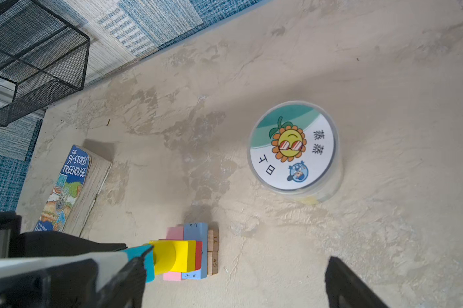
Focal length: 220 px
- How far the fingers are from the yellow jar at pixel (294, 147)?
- Around 125 mm.
